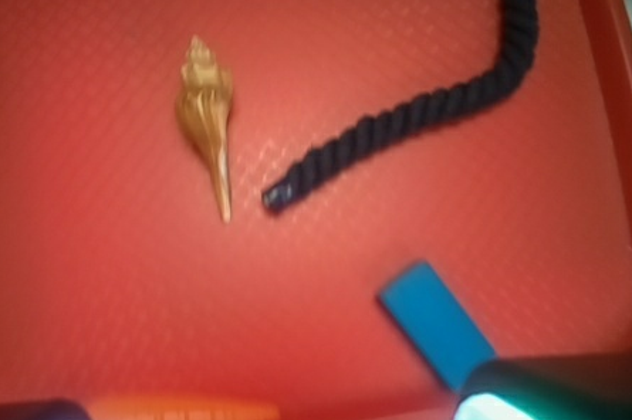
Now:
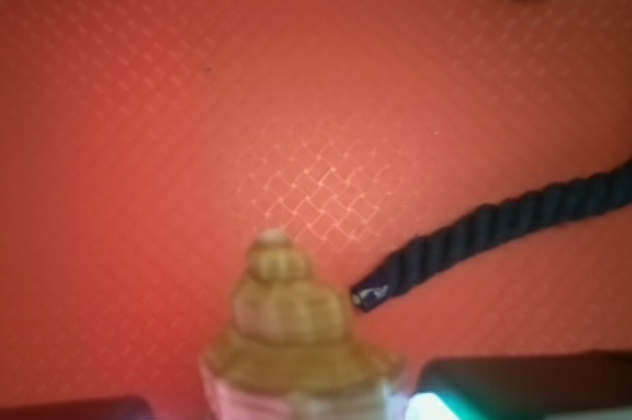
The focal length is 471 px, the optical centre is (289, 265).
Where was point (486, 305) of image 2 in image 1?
[379, 202]
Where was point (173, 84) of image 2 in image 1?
[107, 48]
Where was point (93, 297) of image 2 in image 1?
[52, 226]
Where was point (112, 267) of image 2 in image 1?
[67, 199]
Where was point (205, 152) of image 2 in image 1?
[136, 99]
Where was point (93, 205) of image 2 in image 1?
[47, 150]
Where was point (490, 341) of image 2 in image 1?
[386, 231]
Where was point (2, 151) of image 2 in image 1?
out of view
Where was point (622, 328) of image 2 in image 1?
[499, 212]
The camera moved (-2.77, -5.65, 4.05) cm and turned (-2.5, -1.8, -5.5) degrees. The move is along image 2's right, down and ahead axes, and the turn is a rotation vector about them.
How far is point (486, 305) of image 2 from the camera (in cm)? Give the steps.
Same point in image 1: (379, 202)
Lens distortion: small
Corrected for the turn = (379, 202) rotated by (2.5, 1.8, 5.5) degrees = (402, 190)
Shift in y = 190 - 305 = -115 px
Pixels from centre = 190 - 265 = -75 px
Depth = (focal length × move down - pixels from centre × move ahead) / shift = (471 × (-5.65) - (-75) × 4.05) / (-115) = (-2661.15 - (-303.75)) / (-115) = -2357.4 / (-115) = 20.5 cm
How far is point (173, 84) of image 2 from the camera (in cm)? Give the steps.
Same point in image 1: (107, 48)
Lens distortion: too large to triangulate
Estimated depth ≈ 20.2 cm
